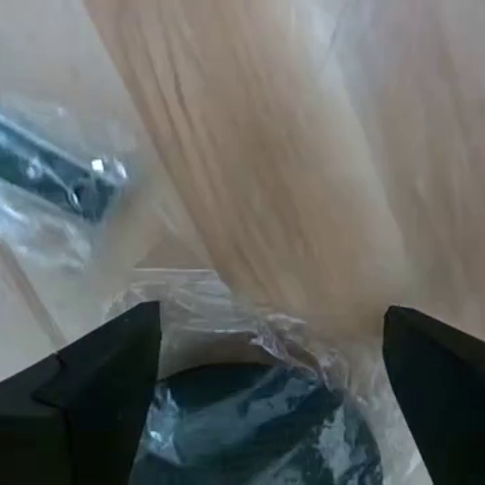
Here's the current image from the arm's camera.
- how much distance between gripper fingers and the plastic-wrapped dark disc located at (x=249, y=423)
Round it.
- 3 cm
